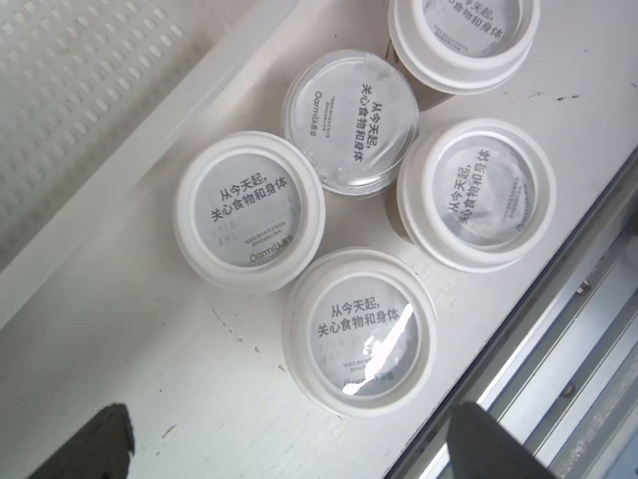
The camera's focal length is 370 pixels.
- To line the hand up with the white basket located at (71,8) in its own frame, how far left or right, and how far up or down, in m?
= 0.148 to the left, 0.087 up
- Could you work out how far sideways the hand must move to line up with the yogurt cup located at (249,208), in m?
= 0.020 to the left
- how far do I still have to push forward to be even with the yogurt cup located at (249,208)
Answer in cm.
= 9.5
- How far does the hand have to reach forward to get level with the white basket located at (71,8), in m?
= 0.218
